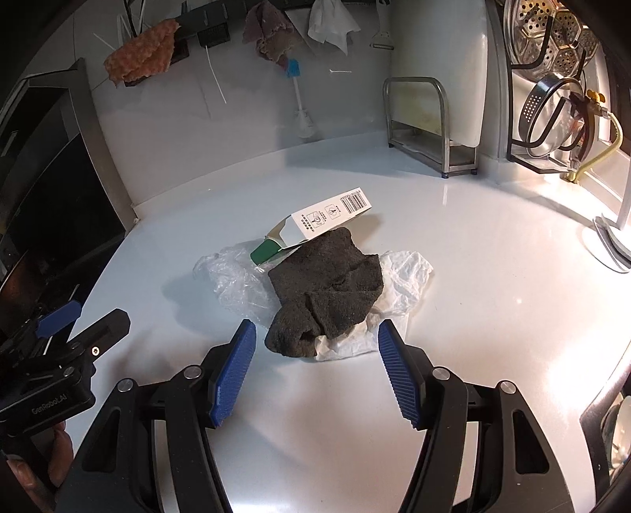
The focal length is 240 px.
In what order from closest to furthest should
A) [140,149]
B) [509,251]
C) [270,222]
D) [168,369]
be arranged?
[168,369]
[509,251]
[270,222]
[140,149]

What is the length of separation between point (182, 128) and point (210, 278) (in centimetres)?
43.8

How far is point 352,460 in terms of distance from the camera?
109 millimetres

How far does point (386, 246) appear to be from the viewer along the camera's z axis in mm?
243

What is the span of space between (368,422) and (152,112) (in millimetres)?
640

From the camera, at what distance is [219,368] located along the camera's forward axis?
7.8 centimetres

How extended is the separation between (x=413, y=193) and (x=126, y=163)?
0.632 metres

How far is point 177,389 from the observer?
63 millimetres

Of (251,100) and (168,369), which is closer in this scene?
(168,369)

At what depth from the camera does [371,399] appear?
13.7 centimetres

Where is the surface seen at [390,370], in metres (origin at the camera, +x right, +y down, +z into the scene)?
(0.032, 0.044, 0.096)

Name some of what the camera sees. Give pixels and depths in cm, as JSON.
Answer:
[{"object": "white countertop", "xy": [493, 276], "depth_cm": 18.5}, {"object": "dark cloth", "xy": [331, 288], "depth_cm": 17.8}, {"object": "small carton", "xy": [327, 216], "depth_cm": 20.2}]

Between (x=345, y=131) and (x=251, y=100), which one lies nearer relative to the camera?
(x=251, y=100)

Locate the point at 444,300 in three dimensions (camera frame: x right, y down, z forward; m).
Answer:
(0.106, 0.026, 0.180)

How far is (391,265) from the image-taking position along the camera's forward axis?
0.200 metres

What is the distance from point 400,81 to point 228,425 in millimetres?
557

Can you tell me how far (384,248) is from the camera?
0.795 ft

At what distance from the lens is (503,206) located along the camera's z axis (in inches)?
10.30
